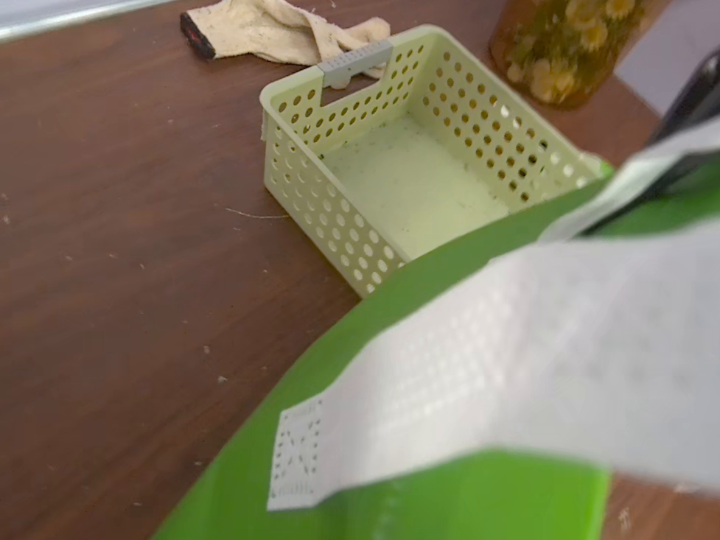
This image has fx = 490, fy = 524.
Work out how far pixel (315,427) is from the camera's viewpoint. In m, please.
0.119 m or so.
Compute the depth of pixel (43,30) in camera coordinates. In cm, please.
Approximately 44.8 cm.
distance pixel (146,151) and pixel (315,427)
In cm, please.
I get 36.1 cm.
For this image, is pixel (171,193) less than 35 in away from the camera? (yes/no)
Yes.
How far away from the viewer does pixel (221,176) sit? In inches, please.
Depth: 16.5 in.
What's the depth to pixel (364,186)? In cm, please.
Around 45.5 cm.
